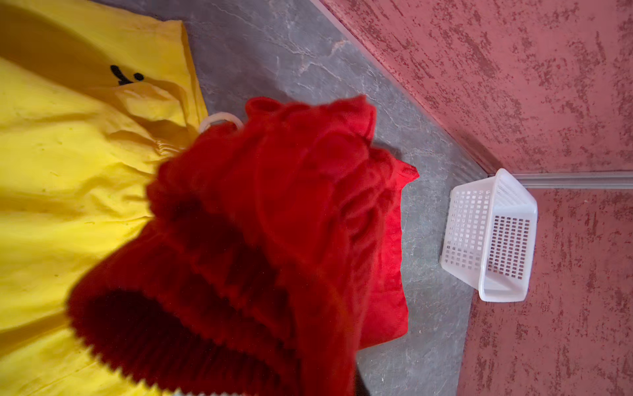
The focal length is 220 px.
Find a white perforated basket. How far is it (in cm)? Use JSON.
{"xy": [484, 220], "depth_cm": 46.5}
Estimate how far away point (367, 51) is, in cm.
38.0
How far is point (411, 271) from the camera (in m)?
0.486
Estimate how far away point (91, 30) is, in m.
0.180
